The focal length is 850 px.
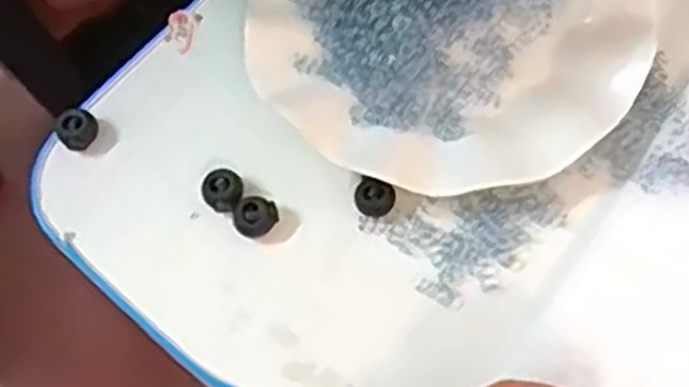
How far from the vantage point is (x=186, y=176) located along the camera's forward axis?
15.38 inches

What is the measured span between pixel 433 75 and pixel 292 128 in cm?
7.0

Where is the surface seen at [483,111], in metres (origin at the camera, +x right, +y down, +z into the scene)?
(0.064, -0.037, 0.385)

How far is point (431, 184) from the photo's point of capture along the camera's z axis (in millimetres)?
366

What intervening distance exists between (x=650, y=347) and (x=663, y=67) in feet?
0.434

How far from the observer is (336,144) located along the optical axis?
1.223 ft

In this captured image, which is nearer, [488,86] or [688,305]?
[688,305]

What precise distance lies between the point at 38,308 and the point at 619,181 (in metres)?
0.916

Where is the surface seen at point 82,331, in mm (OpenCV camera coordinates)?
(-334, 175, 1137)

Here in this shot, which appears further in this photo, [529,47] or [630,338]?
[529,47]

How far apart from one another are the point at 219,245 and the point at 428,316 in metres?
0.097

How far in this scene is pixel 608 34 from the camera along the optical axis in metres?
0.384

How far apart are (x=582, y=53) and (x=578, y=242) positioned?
9.0 centimetres

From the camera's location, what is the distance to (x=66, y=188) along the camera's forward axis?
1.303 ft

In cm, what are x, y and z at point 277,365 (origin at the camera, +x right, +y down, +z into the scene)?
(-2.7, 7.1, 36.2)

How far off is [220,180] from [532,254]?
14.0 centimetres

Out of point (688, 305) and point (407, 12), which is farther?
point (407, 12)

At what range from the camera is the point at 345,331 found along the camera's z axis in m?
0.363

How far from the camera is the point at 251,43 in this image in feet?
1.270

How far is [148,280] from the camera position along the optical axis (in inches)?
14.99

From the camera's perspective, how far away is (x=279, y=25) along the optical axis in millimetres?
395
